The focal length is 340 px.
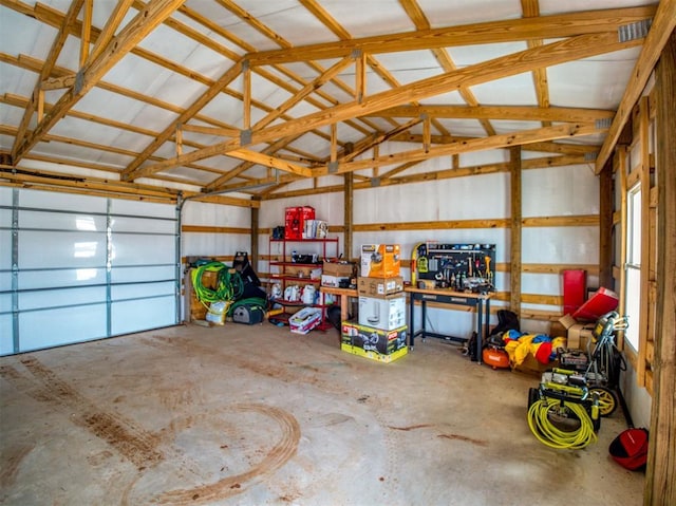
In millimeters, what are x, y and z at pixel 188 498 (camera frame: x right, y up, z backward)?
(-972, -1594, -2215)

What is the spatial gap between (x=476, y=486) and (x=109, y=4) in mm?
4900

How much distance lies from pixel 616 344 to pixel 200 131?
18.3 feet

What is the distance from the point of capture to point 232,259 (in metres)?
8.41

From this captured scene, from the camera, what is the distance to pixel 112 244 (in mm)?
6172

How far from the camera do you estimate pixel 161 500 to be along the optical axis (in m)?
2.20

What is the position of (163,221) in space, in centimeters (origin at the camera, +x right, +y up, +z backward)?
(-354, 64, -689)

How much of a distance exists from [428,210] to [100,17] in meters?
5.08

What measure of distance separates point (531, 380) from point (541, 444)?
58.5 inches

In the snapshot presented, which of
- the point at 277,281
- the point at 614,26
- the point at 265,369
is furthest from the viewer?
the point at 277,281

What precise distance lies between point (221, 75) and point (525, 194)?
183 inches

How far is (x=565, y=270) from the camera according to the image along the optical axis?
4828 millimetres

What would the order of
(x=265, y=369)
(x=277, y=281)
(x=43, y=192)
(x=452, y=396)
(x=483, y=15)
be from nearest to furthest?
(x=483, y=15) < (x=452, y=396) < (x=265, y=369) < (x=43, y=192) < (x=277, y=281)

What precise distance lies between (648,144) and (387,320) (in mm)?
3318

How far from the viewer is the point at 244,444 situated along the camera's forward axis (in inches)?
111

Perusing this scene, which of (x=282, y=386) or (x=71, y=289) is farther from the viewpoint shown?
(x=71, y=289)

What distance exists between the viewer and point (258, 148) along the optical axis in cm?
636

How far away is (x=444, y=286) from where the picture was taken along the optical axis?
5.46 m

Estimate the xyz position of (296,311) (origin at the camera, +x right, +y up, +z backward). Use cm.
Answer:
(-95, -133, -777)

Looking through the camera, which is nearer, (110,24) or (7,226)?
(110,24)

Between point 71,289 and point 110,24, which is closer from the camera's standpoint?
point 110,24

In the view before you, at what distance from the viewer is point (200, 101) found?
4594 millimetres

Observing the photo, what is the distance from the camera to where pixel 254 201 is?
28.5 ft
